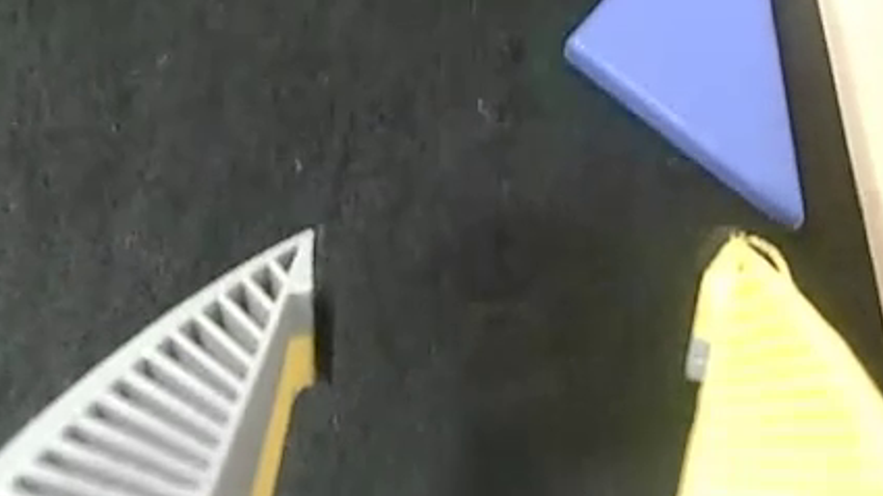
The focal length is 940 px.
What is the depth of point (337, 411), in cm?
15.4
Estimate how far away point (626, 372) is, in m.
0.15
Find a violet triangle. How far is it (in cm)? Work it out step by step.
Pixel: (699, 54)
Opposite edges: (578, 70), (777, 37)
Apparent size = √((777 - 578)² + (70 - 37)²) = 202 px
Physical size ≈ 3.2 cm
Depth = focal length × physical size / apparent size = 940 × 3.2 / 202 = 14.9 cm
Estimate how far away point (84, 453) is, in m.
0.09
